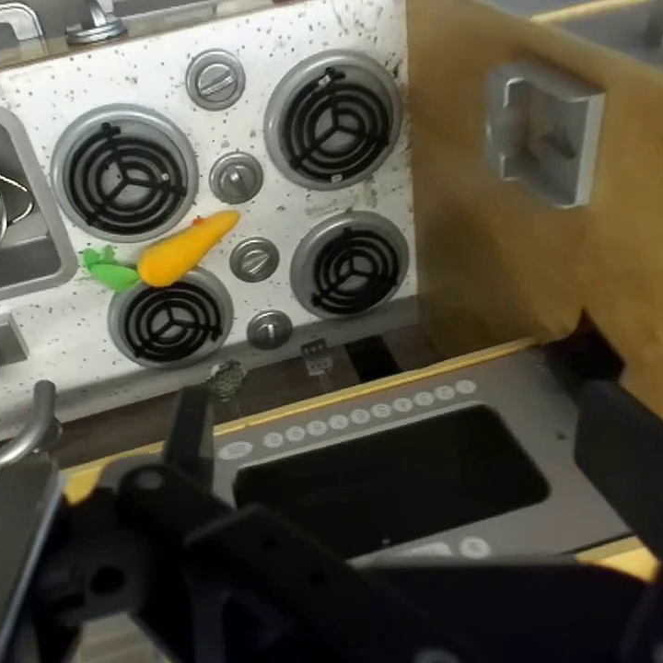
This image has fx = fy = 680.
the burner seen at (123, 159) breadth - 5.0 inches.
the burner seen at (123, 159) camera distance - 24.1 inches.
